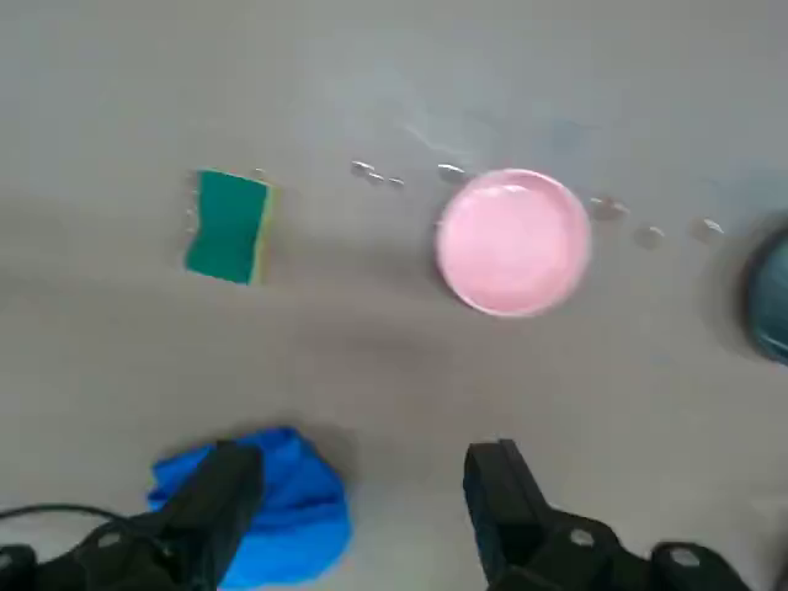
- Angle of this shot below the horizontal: 76 degrees
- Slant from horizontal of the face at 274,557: 8 degrees
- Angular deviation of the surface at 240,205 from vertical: 89 degrees
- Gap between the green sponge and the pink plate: 16.4 centimeters
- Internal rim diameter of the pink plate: 12.9 centimeters
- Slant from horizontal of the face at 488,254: 7 degrees
